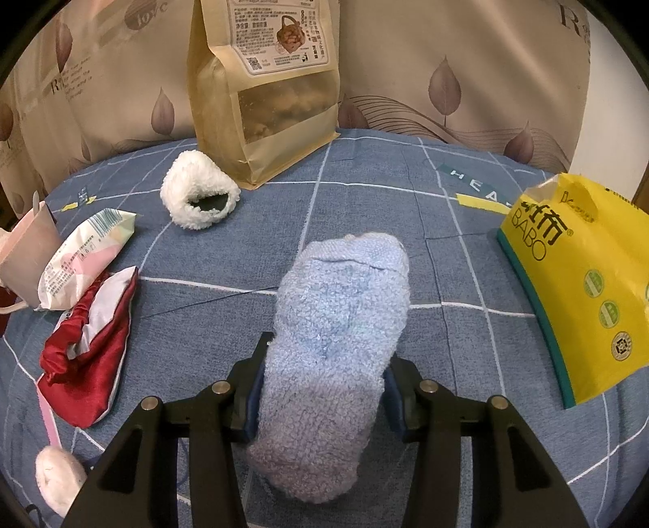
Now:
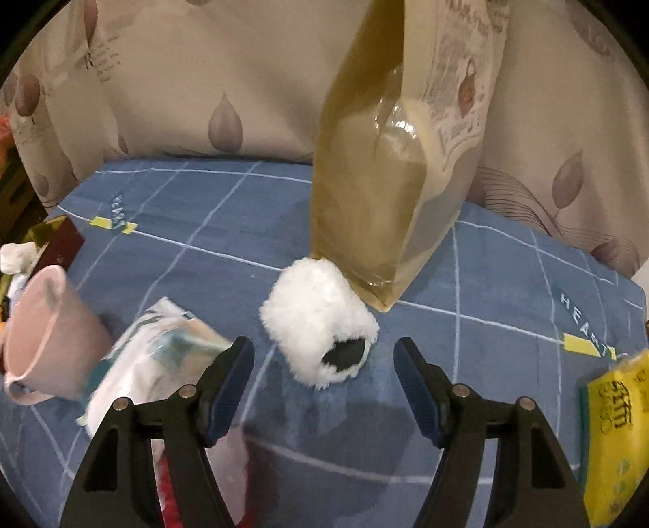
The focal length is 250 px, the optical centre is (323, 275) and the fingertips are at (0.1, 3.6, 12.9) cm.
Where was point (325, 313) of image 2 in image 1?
[187, 168]
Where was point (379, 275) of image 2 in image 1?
[240, 159]
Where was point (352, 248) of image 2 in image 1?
[219, 147]
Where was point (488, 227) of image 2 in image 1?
[366, 137]
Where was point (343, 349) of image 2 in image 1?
[211, 202]
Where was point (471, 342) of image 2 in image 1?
[331, 197]
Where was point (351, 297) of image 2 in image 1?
[211, 166]
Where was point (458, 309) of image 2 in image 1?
[319, 179]
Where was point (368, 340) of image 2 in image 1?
[230, 196]
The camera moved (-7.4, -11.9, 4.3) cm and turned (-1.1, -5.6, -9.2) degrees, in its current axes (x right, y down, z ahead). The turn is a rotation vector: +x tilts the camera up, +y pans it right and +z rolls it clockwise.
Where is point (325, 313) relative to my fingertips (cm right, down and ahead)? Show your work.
Same point in image 1: (187, 168)
Lens distortion: too large to triangulate
Estimated depth ≈ 12.9 cm
Right of the camera = (x − centre x) × depth ÷ focal length = (325 − 323) × 12.9 ÷ 250 = 0.1 cm
Down from the camera = (y − centre y) × depth ÷ focal length = (313 − 275) × 12.9 ÷ 250 = 2.0 cm
From the fingertips = (right, down, depth) − fingertips = (0.1, 2.0, 12.9) − (0.1, 3.6, 12.9) = (0.0, -1.6, 0.0) cm
Between the fingers? maybe
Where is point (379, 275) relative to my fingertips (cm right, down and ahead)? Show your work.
Same point in image 1: (240, 159)
Lens distortion: too large to triangulate
Estimated depth ≈ 15.5 cm
Right of the camera = (x − centre x) × depth ÷ focal length = (379 − 323) × 15.5 ÷ 250 = 3.5 cm
Down from the camera = (y − centre y) × depth ÷ focal length = (275 − 275) × 15.5 ÷ 250 = 0.0 cm
From the fingertips = (right, down, depth) − fingertips = (3.5, 0.0, 15.5) − (0.1, 3.6, 12.9) = (3.4, -3.6, 2.6) cm
Between the fingers? no
